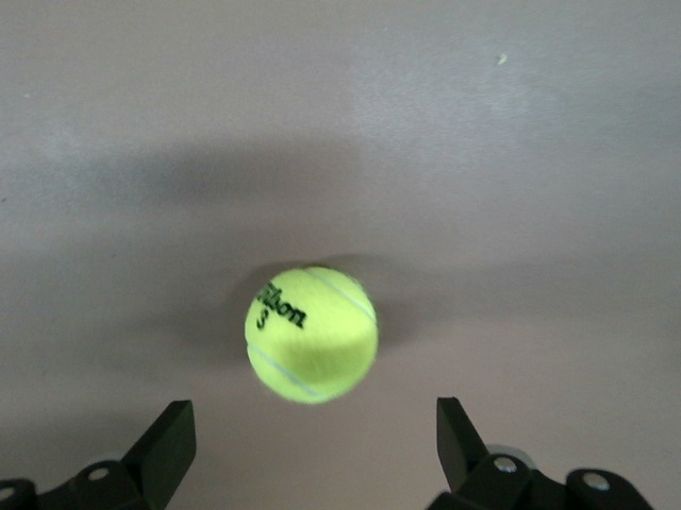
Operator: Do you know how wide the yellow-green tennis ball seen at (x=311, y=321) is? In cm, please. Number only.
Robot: 6.5
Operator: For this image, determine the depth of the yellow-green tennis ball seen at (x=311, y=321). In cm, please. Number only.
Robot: 19.1
